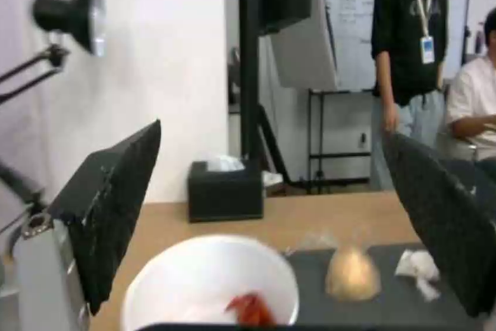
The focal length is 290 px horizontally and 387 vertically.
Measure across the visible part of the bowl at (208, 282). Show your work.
Actual size ≈ 23.9 cm
Opposite edges: (127, 289), (295, 275)
Size in the image = √((295 − 127)² + (289 − 275)²) = 169 px
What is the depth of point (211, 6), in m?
0.802
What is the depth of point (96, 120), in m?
0.831
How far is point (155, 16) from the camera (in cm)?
79.9
